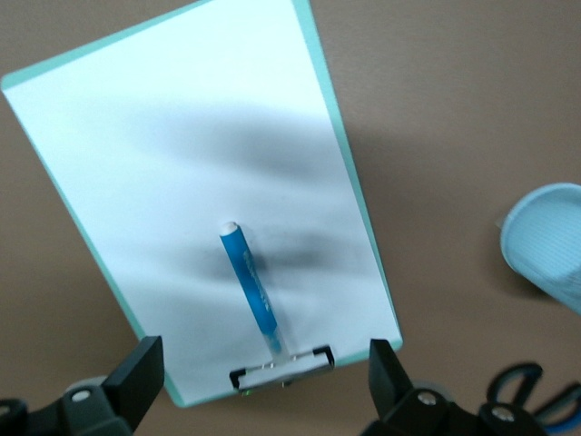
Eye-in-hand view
<question>Could you estimate how far the spot at (438, 51) is from the camera?</question>
<answer>Looks like 243 mm.</answer>
<question>Does the spot at (90, 110) appear closer to the camera than the spot at (347, 296) in this picture? Reply YES or NO.</question>
<answer>YES.</answer>
<question>what depth is the spot at (172, 236) at</question>
<answer>It's about 281 mm away.</answer>
<question>What's the depth to the spot at (492, 266)?</question>
<answer>About 292 mm from the camera.</answer>
<question>Is the spot at (14, 37) out past 140 mm from the camera? Reply YES or NO.</question>
<answer>YES.</answer>
<question>So how far away from us is the spot at (208, 239) in this picture?</question>
<answer>It's 282 mm away.</answer>
<question>Could you work out the distance between the spot at (90, 110) and the spot at (172, 236)?</question>
<answer>I'd say 109 mm.</answer>
